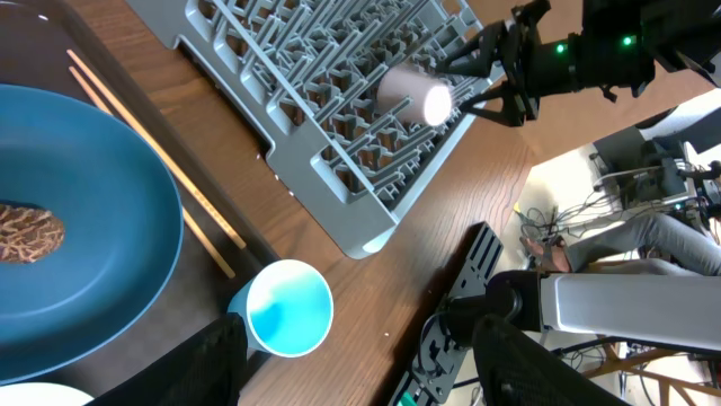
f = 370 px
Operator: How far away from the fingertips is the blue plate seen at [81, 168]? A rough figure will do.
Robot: ~32 cm
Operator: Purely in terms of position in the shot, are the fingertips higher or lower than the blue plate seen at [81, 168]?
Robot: lower
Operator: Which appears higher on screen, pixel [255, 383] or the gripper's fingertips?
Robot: the gripper's fingertips
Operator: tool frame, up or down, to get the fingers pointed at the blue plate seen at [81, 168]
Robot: down
